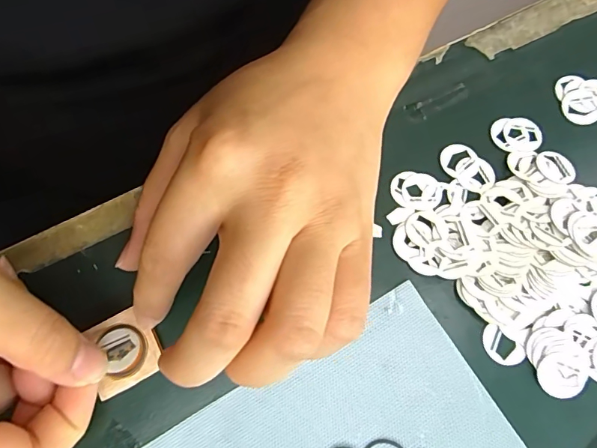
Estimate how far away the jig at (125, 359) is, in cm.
17.9
